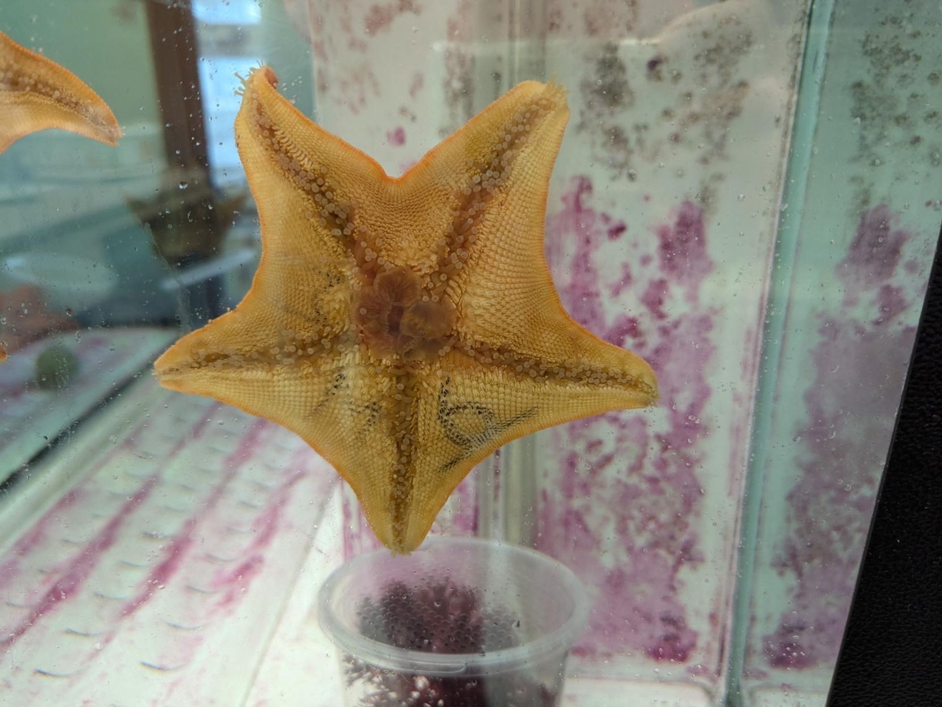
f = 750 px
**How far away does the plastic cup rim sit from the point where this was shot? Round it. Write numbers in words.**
Twenty-nine centimetres.

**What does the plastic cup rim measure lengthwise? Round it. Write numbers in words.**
Ten centimetres.

